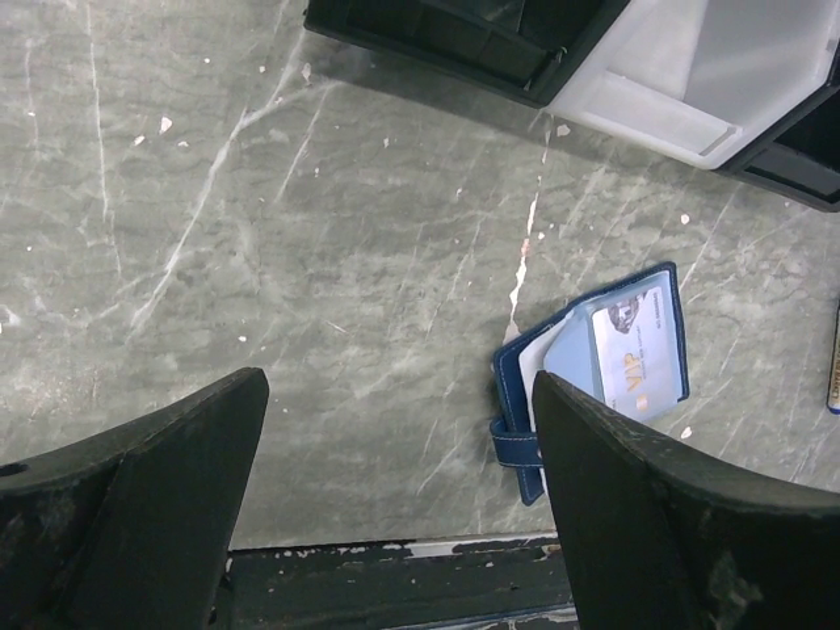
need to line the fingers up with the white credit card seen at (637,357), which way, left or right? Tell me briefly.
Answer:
Right, that's it.
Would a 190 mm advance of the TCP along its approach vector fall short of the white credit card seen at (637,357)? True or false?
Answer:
False.
